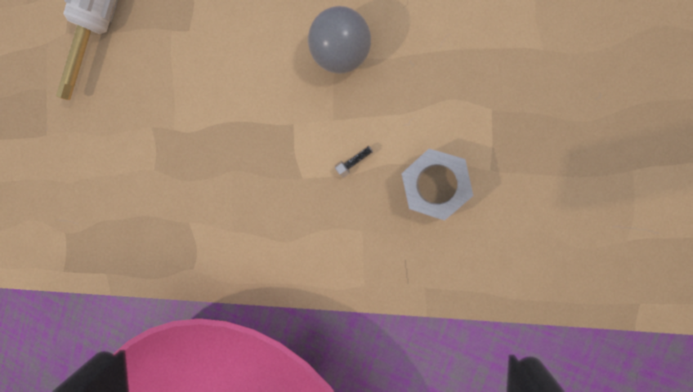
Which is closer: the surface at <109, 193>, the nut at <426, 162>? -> The nut at <426, 162>
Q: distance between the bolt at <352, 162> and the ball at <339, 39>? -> 6.4 cm
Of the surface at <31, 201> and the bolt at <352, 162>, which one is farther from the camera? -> The surface at <31, 201>
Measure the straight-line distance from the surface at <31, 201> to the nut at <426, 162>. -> 28.0 cm
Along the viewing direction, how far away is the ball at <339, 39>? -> 20.0 cm
